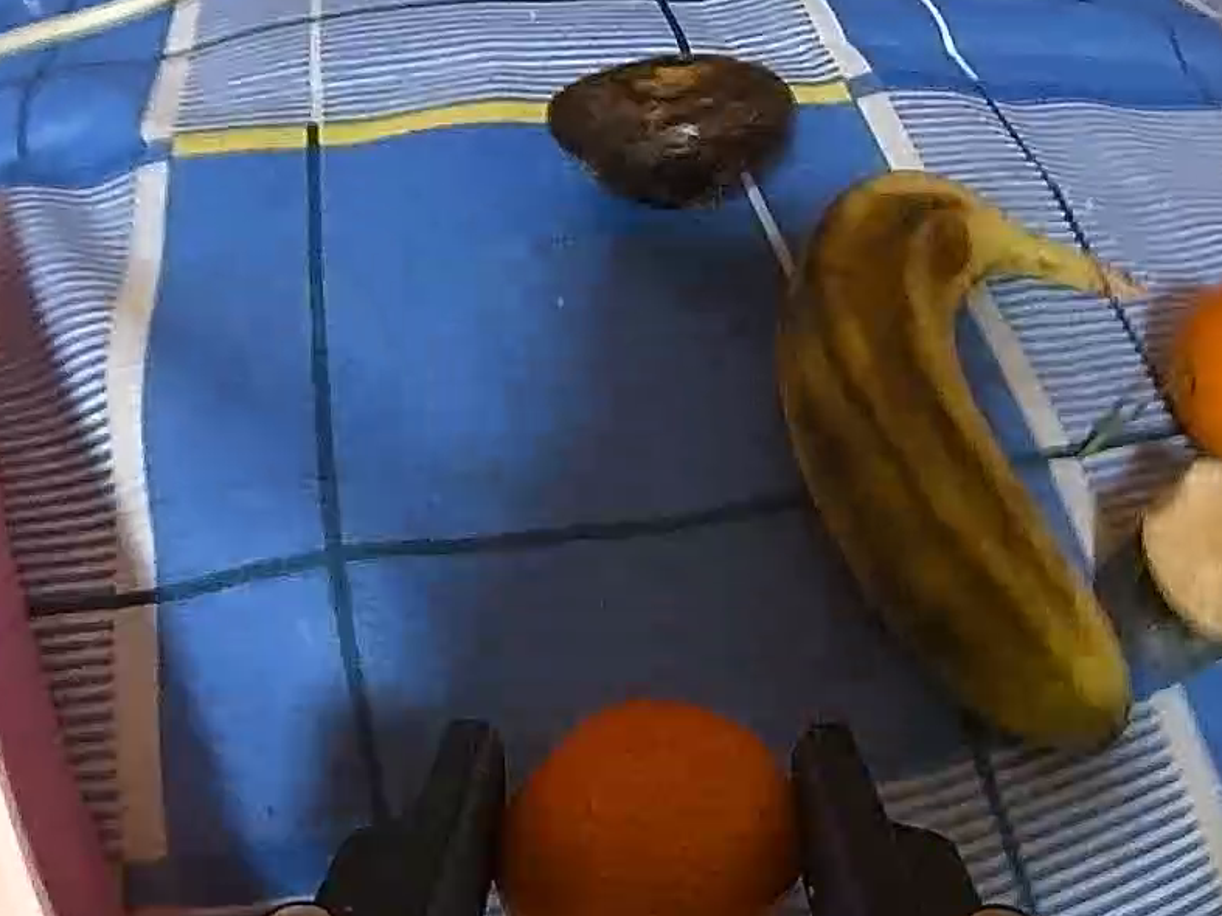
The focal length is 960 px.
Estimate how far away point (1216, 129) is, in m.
0.241
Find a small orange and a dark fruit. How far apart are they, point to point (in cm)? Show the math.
Small orange: at (646, 862), depth ≈ 9.9 cm
Dark fruit: at (671, 132), depth ≈ 17.6 cm
Gap in the image plane ≈ 11.0 cm
Depth gap = 17.6 − 9.9 = 7.7 cm
Straight-line distance = √(gap in the image plane² + depth gap²) = √(11.0² + 7.7²) = 13.4 cm
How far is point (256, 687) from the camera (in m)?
0.137
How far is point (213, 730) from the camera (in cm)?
13.3
